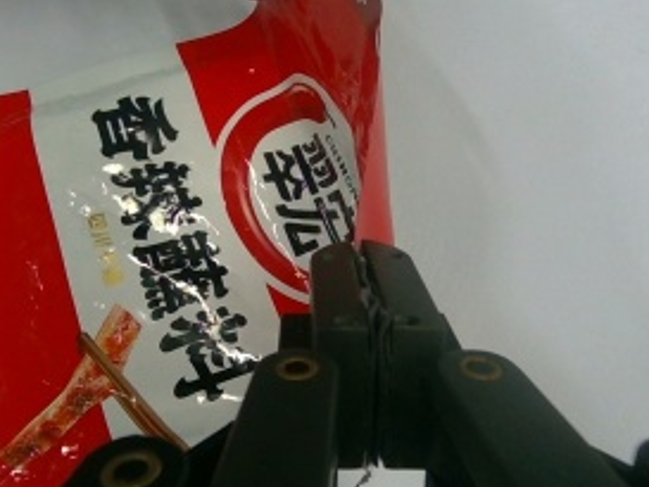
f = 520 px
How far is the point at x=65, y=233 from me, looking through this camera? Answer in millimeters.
163 millimeters.

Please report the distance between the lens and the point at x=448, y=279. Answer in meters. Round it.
Depth: 0.18 meters.

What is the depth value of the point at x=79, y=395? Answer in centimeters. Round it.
Close to 15 centimeters.

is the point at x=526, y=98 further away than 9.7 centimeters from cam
Yes.

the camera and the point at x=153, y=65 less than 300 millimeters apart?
Yes.

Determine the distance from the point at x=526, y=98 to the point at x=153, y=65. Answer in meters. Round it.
Estimated: 0.14 meters.

